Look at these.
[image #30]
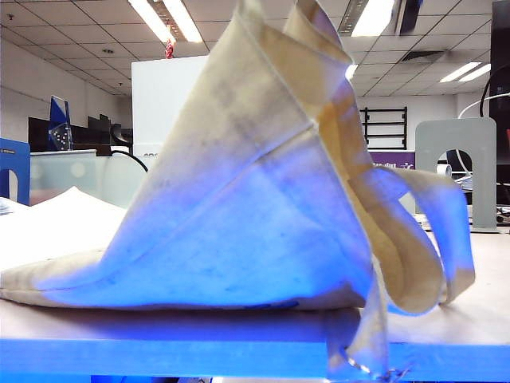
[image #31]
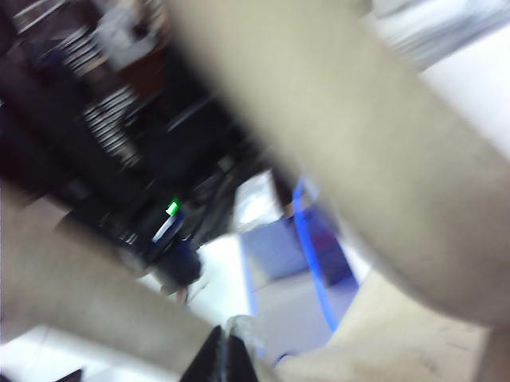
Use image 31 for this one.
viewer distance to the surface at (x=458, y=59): 48.8 cm
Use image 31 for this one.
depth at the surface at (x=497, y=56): 45.6 cm
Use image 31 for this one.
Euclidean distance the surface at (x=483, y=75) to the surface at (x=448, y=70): 4.5 cm
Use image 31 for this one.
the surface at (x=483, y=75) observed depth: 45.4 cm
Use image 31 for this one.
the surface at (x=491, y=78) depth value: 44.6 cm
